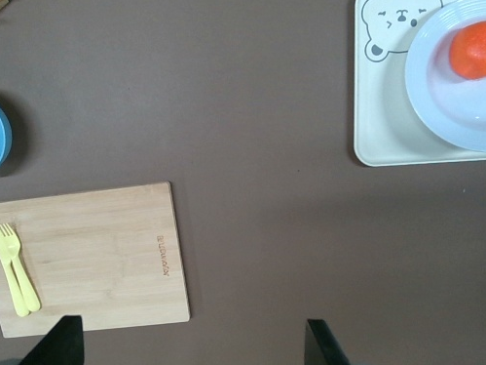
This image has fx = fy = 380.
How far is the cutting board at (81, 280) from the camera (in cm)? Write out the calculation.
Real span ≈ 23.6 cm
Edges: (71, 194), (87, 329)
Apparent span = √((87 - 71)² + (329 - 194)²) = 136 px
Depth = focal length · real span / apparent span = 380 · 23.6 / 136 = 65.9 cm
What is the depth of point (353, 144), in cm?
58.1
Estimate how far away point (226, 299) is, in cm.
64.0
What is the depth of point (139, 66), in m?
0.566
